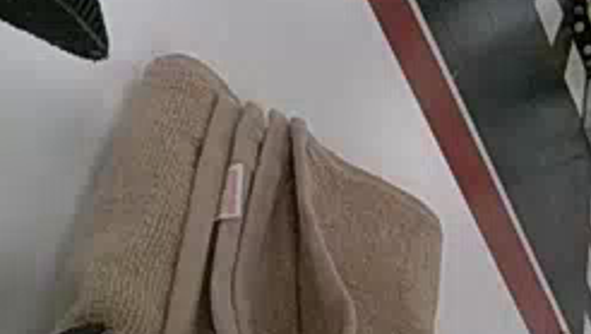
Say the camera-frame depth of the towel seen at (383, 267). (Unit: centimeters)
The camera is 29.0 cm from the towel seen at (383, 267).
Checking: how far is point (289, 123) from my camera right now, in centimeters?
Looks like 28.4 cm.
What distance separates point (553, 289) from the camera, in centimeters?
Point (553, 289) sits about 340.1 cm away.
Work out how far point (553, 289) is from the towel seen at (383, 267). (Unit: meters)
About 3.625 m.
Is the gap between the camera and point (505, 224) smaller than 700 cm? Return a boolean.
True
